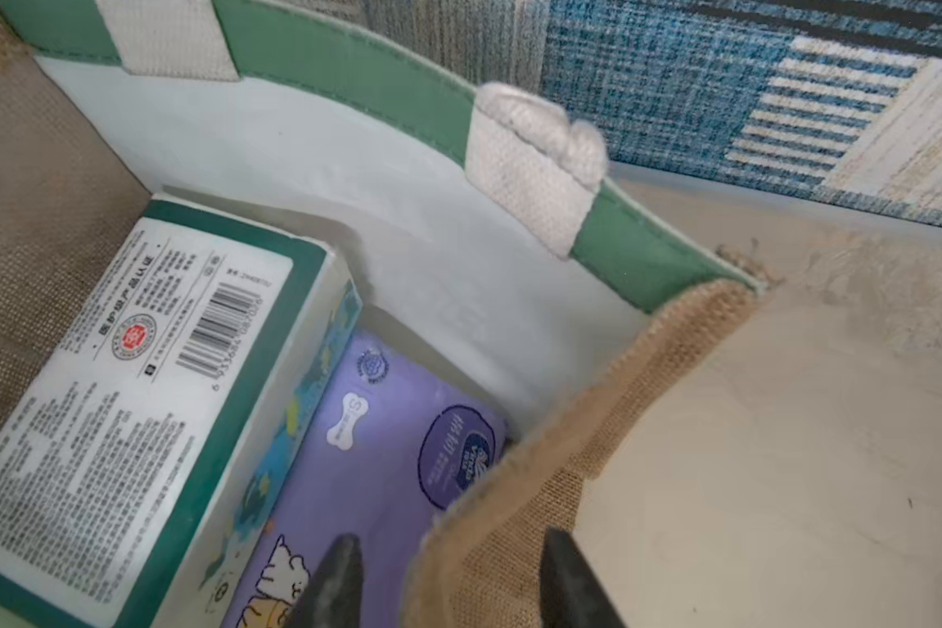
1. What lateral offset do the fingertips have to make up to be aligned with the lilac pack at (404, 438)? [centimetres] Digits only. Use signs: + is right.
-2.3
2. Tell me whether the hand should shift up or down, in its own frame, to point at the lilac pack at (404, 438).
down
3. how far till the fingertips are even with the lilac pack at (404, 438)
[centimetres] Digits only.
12.8
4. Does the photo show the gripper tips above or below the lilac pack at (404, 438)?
below
